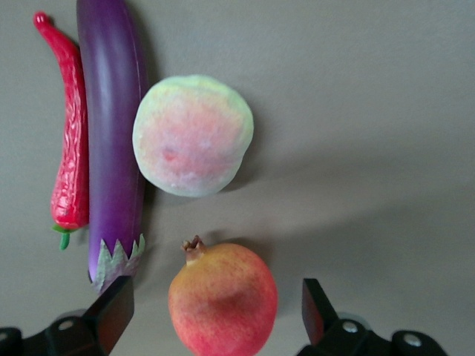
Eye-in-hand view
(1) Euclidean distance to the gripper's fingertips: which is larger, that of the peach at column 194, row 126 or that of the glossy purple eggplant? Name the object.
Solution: the glossy purple eggplant
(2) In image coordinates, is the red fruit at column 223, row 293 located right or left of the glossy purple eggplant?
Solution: right
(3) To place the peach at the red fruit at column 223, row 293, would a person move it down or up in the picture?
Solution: down
